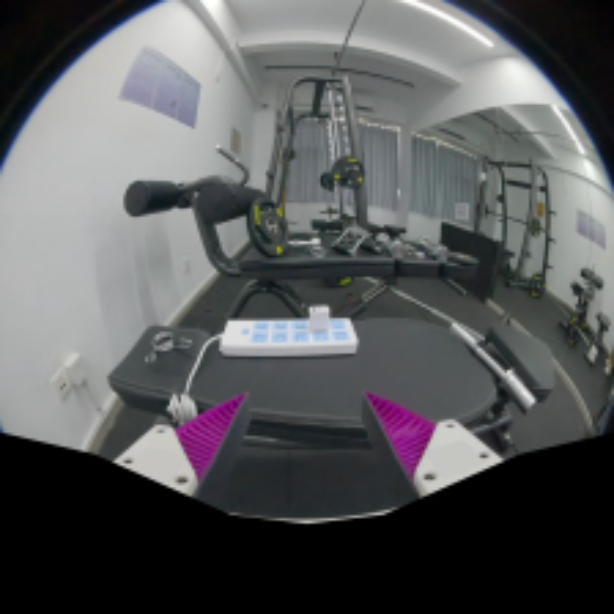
What's the distance from my viewpoint to the dark bench at <165, 385>, in inches? A rough figure will do.
Answer:
15 inches
Between the dark bench at <165, 385> and the spot at pixel <275, 171>, what's the distance, in inches? A rough figure will do.
Answer:
83 inches
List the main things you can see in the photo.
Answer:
There are padded gym benches, a power strip, weight plates, a rack machine, a large mirror, curtains and a wall poster.
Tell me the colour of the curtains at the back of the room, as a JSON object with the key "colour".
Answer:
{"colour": "grey"}
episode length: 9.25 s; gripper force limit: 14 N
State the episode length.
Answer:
9.25 s
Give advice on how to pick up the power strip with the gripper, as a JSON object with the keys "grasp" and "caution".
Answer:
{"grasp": "close the jaws across the strip's narrow width and lift gently", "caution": "avoid pulling on the attached cord or knocking the plug on top"}
